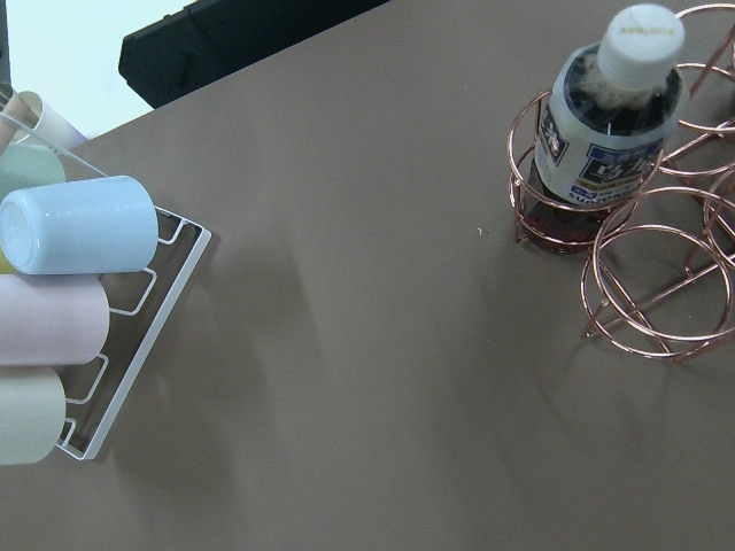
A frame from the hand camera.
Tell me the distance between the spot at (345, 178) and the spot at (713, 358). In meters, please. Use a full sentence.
The real-world distance between the spot at (345, 178) and the spot at (713, 358) is approximately 0.318 m.
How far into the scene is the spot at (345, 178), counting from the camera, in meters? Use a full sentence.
Looking through the camera, the spot at (345, 178) is about 0.480 m away.
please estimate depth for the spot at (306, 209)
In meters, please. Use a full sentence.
In this image, the depth of the spot at (306, 209) is roughly 0.481 m.
